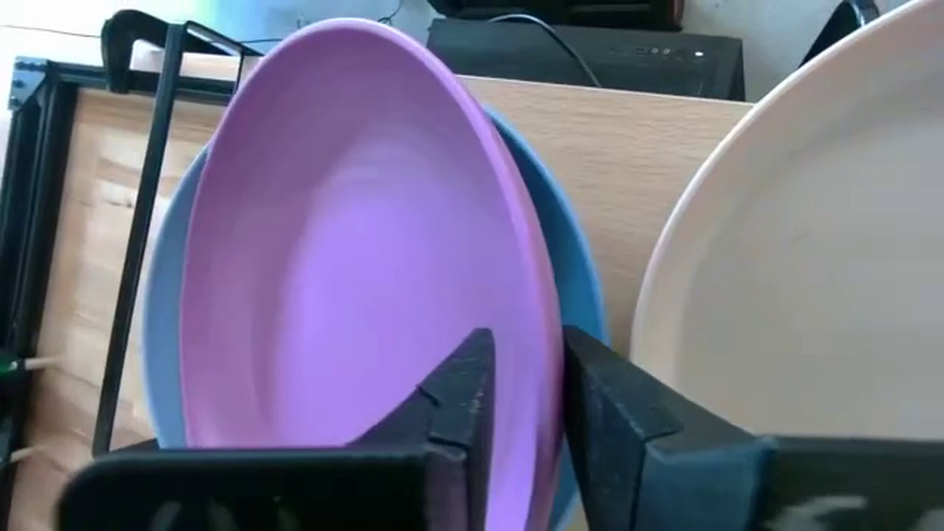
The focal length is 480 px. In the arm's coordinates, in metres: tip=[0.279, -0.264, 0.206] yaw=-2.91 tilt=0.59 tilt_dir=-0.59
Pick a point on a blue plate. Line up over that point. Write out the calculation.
Blue plate: pixel (581, 295)
Where the gripper would land: (540, 343)
Offset right in the image ~ 0.006 m
Offset up in the image ~ 0.012 m
Image right, in the arm's axes = (cos(yaw), sin(yaw)) = (cos(-2.91), sin(-2.91)) = (-0.973, -0.230)
Image up, in the arm's axes = (-sin(yaw), cos(yaw)) = (0.230, -0.973)
Move = offset right * image right + offset up * image up = 0.006 * (-0.973, -0.230) + 0.012 * (0.230, -0.973) = (-0.003, -0.013) m
Goal = tip + move = (0.279, -0.264) + (-0.003, -0.013) = (0.276, -0.277) m
Distance to move = sqrt((-0.003)**2 + (-0.013)**2) = 0.013 m
Already lined up (within 0.02 m)? 0.013 < 0.02, so yes
